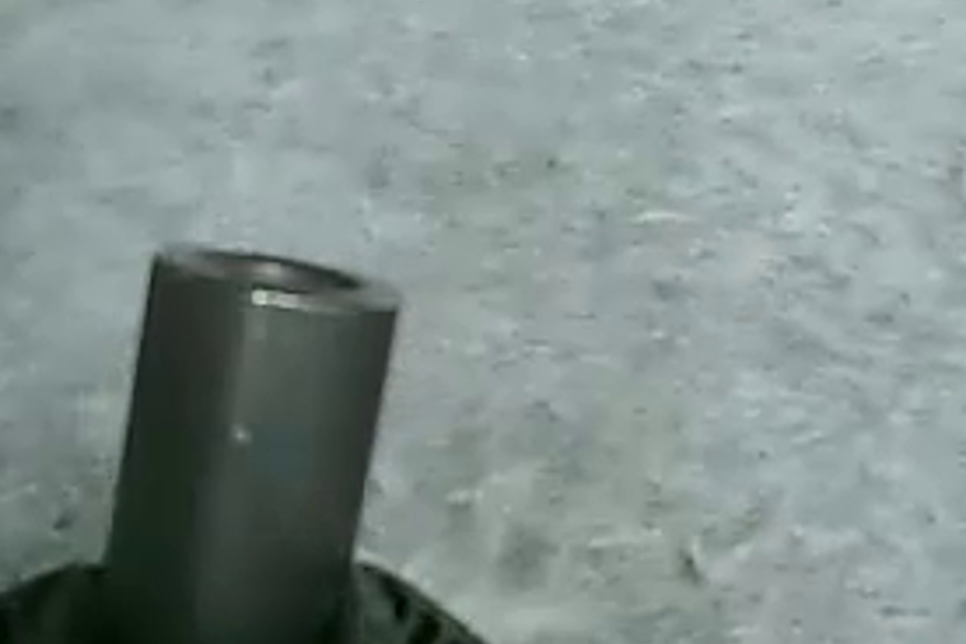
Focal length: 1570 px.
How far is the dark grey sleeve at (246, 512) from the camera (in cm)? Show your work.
True span ≈ 1.9 cm
Endpoints: (117, 491), (355, 531)
Apparent span = √((355 - 117)² + (531 - 491)²) = 241 px
Distance = focal length · true span / apparent span = 1570 · 1.9 / 241 = 12.4 cm
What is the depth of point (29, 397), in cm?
25.9
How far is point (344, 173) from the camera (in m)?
0.30
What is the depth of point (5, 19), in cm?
34.1
